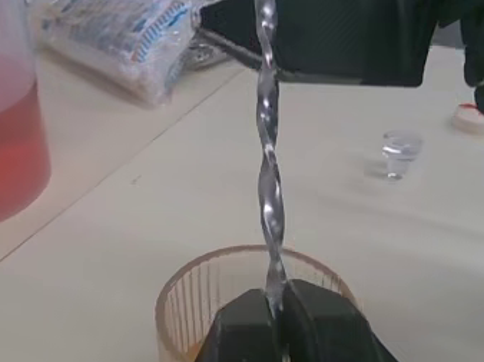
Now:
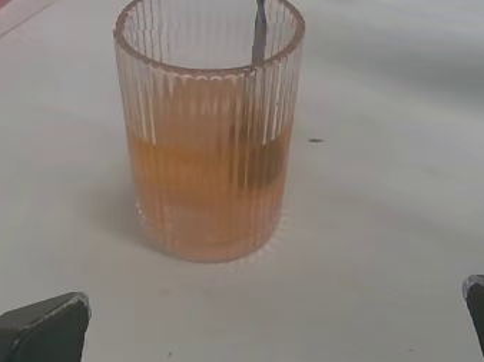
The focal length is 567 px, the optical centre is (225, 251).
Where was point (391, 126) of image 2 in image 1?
[430, 344]
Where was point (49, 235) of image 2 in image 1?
out of view
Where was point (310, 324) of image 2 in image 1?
out of view
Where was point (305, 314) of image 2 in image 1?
out of view
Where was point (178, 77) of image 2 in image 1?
out of view
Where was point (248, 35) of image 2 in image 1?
hidden
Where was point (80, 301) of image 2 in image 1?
on the gripper
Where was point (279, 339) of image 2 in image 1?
out of view
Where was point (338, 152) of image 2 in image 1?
out of view
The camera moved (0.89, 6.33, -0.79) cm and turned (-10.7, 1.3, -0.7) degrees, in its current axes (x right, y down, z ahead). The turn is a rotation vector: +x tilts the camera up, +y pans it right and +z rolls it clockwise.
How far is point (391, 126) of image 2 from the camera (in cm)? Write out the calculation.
Match in image 1: (430, 344)
Lens distortion: small
With the camera's turn undone = (430, 344) rotated by (10.7, -1.3, 0.7) degrees = (412, 239)
Disparity in y = 239 − 126 = 113 px
Pixels from centre = 239 − 251 = -12 px
Depth = (focal length × move down − pixels from centre × move ahead) ÷ disparity = (567 × 6.33 − (-12) × (-0.79)) ÷ 113 = (3589.11 − 9.48) ÷ 113 = 3579.63 ÷ 113 = 31.7 cm
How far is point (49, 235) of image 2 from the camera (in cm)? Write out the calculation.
Match in image 1: out of view, so can't triangulate
Depth ≈ 25.8 cm
